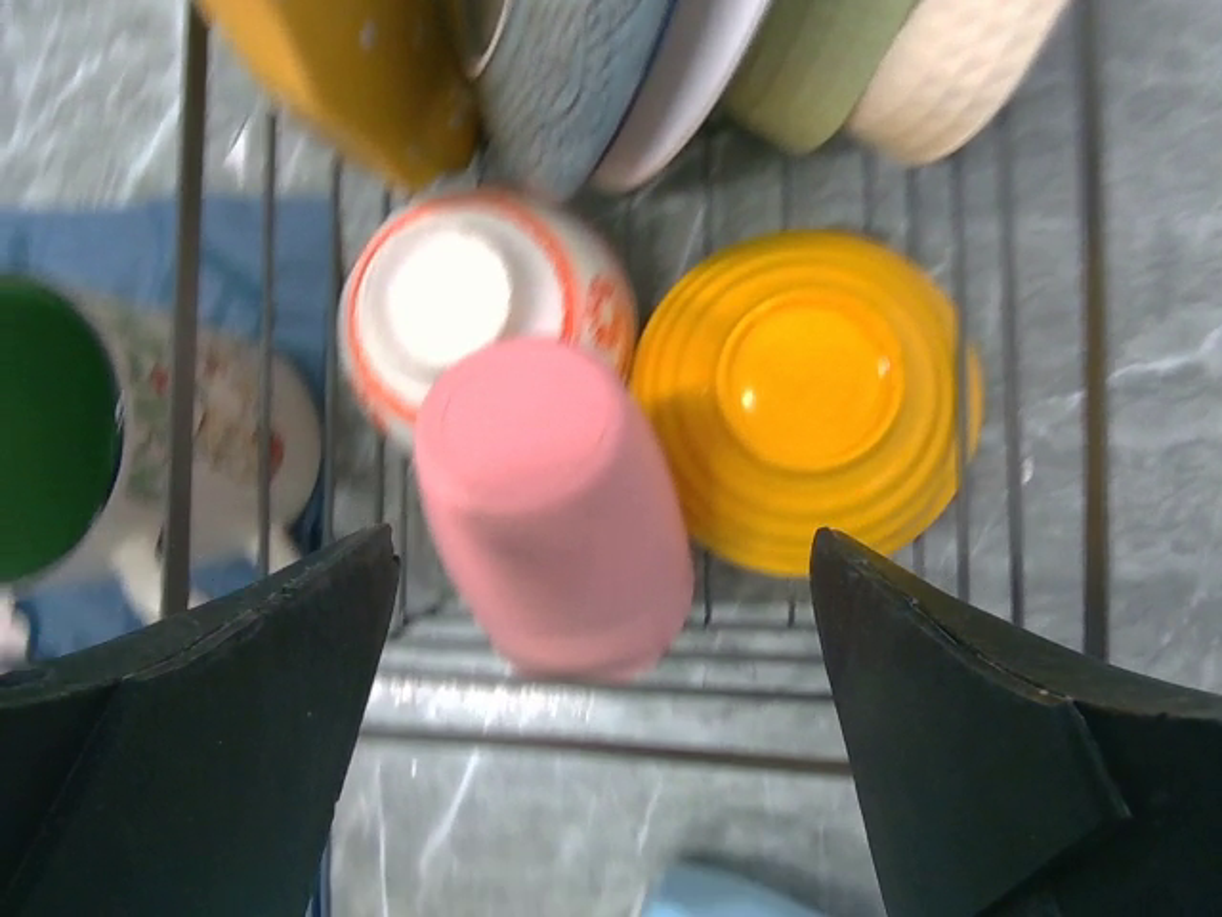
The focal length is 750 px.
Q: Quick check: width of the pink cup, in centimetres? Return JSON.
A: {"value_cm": 6.5}
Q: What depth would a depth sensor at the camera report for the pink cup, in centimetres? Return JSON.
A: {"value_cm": 18.3}
